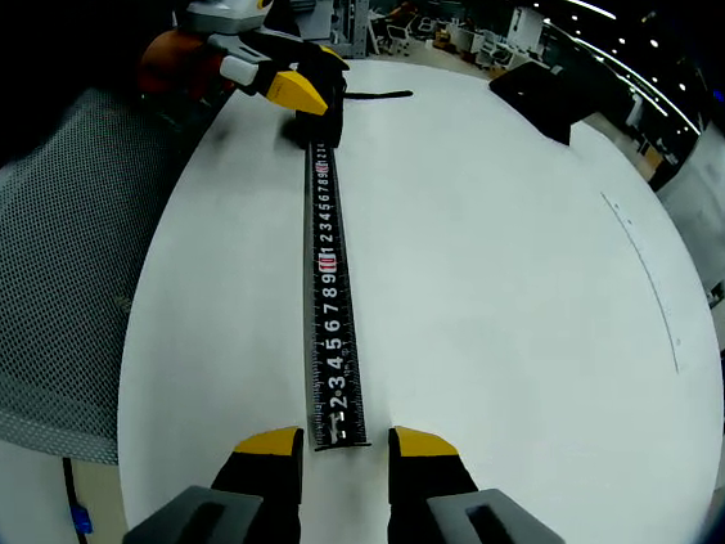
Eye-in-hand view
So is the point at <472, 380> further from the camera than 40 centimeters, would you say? Nope
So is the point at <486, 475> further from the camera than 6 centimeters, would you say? Yep
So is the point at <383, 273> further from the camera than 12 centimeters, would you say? Yep
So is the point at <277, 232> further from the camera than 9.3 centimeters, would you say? Yep
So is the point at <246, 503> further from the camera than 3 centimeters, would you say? Yep
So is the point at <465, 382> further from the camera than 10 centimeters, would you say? Yep
